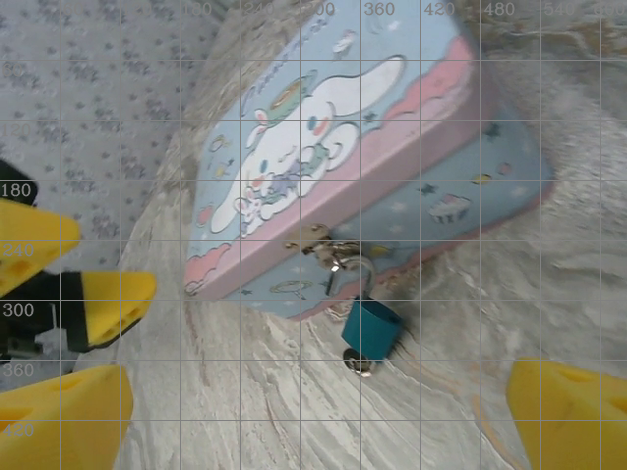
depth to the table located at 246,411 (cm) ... 25.0
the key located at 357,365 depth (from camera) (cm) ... 19.3
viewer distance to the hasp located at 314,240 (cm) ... 16.2
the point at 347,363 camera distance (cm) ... 19.6
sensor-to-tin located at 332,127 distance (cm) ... 15.5
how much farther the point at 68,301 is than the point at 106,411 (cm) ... 20.2
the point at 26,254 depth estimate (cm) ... 18.0
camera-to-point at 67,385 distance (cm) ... 8.0
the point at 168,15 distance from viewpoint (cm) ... 70.8
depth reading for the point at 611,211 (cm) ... 13.8
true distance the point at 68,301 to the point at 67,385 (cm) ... 24.7
